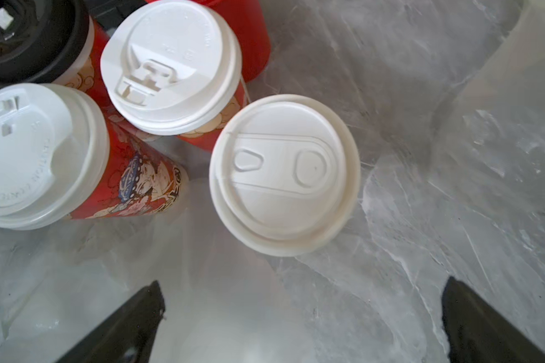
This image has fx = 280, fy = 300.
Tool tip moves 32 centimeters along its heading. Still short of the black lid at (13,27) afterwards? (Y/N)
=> N
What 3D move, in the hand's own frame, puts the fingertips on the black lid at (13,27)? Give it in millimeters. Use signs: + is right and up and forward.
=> [-194, 68, 139]
